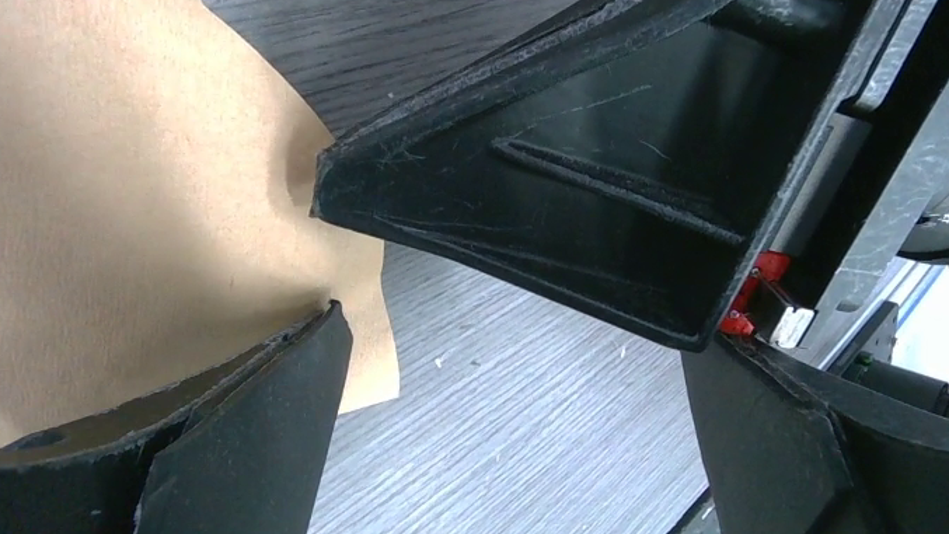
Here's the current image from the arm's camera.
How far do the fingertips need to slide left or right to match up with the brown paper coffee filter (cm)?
7.5 cm left
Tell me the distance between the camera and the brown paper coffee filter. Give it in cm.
approx. 11.9 cm
